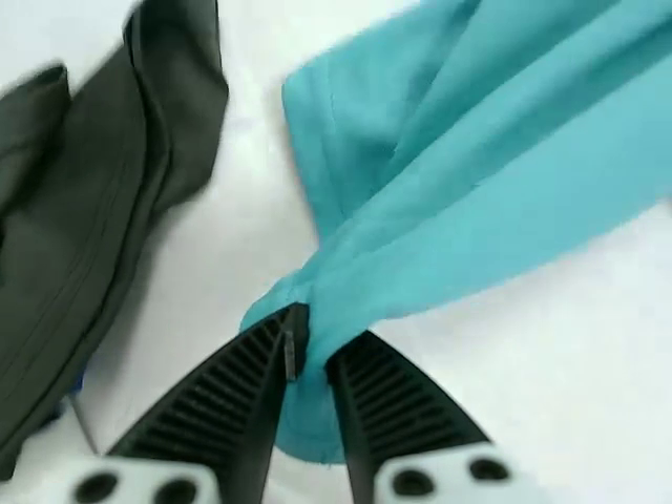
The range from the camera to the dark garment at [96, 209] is 20.6 cm.
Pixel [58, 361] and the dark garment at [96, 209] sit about 6.6 cm from each other.
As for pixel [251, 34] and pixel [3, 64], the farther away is pixel [3, 64].
